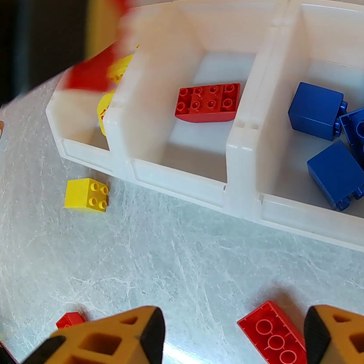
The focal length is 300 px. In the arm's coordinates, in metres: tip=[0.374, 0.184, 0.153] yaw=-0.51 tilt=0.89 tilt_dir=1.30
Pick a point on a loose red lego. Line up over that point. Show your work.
Loose red lego: pixel (272, 336)
Spot straight below the gripper: (282, 288)
Gap right in the image ≈ -0.005 m
Gap up in the image ≈ -0.037 m
Image right, in the arm's axes = (cos(yaw), sin(yaw)) = (cos(-0.51), sin(-0.51)) = (0.873, -0.488)
Image up, in the arm's axes = (-sin(yaw), cos(yaw)) = (0.488, 0.873)
Move = gap right × image right + gap up × image up = -0.005 × (0.873, -0.488) + (-0.037) × (0.488, 0.873) = (-0.022, -0.030) m
Goal = tip + move = (0.374, 0.184) + (-0.022, -0.030) = (0.352, 0.154) m
Distance to move = √((-0.022)² + (-0.030)²) = 0.037 m
Lined up before the move (within 0.02 m)? 0.037 ≥ 0.02, so no
